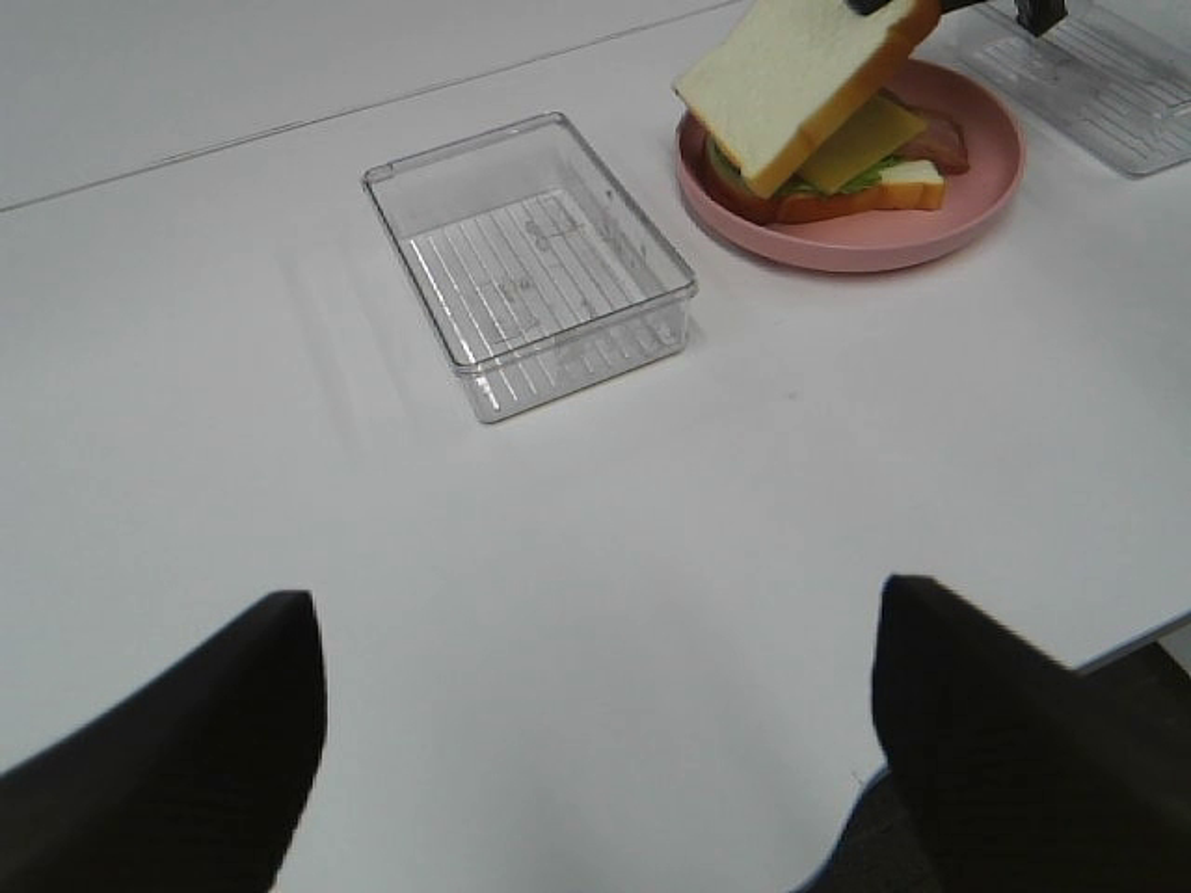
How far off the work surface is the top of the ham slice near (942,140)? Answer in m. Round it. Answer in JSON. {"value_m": 0.03}
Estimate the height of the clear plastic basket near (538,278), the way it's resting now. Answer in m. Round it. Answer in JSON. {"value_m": 0.05}
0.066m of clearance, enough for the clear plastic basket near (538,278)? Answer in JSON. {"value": false}
